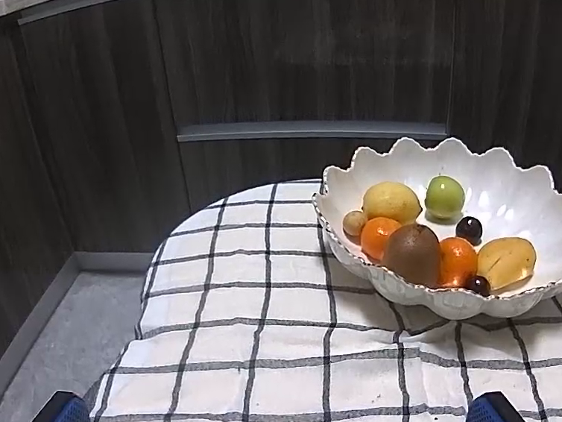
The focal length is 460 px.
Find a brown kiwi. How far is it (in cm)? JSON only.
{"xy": [412, 253], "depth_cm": 37.2}
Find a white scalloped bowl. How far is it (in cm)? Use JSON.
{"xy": [530, 199], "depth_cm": 47.0}
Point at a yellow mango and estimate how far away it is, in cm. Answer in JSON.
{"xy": [507, 262], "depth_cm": 39.2}
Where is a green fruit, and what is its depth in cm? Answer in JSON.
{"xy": [446, 197], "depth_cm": 48.1}
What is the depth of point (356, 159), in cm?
51.7
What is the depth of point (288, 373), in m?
0.361
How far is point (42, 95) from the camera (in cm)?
94.1
